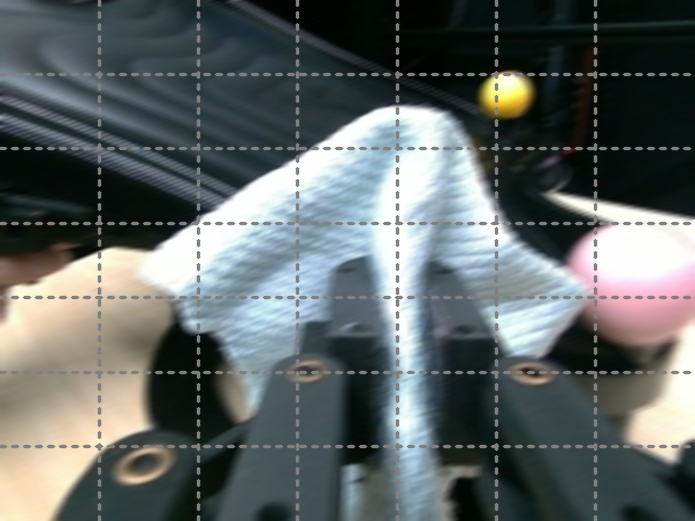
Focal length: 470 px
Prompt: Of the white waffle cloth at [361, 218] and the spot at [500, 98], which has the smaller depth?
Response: Between the white waffle cloth at [361, 218] and the spot at [500, 98], the one that comes first in depth is the white waffle cloth at [361, 218].

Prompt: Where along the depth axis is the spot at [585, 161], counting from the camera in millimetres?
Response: The camera sees the spot at [585, 161] at a depth of 1669mm.

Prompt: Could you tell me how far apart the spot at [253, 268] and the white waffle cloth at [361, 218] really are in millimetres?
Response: The estimated distance from the white waffle cloth at [361, 218] to the spot at [253, 268] is 26mm.

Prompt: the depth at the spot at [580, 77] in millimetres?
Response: Measured from the camera, the spot at [580, 77] is 1665mm away.

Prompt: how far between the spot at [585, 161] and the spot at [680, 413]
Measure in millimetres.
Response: The estimated distance from the spot at [680, 413] to the spot at [585, 161] is 1634mm.

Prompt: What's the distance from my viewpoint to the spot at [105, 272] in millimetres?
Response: From the look of it, the spot at [105, 272] is 430mm from the camera.

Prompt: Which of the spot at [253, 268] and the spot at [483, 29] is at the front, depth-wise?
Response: Between the spot at [253, 268] and the spot at [483, 29], the lens is nearest to the spot at [253, 268].

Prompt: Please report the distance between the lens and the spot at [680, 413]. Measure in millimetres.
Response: The camera is separated from the spot at [680, 413] by 242mm.

